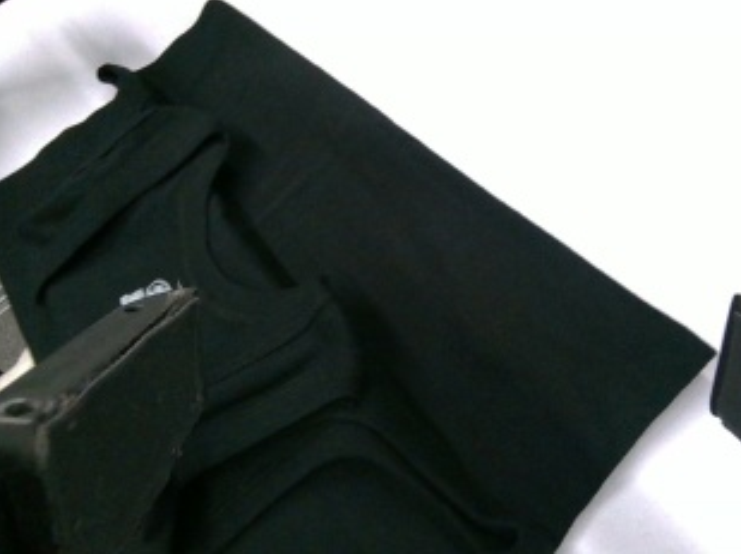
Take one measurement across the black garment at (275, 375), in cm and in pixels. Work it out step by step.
Physical size ≈ 18.5 cm
Edges: (178, 512), (432, 155)
Apparent size = sqrt((432 - 178)^2 + (512 - 155)^2) = 438 px
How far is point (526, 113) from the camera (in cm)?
25.1
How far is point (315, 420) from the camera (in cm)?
18.6
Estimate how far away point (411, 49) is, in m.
0.29
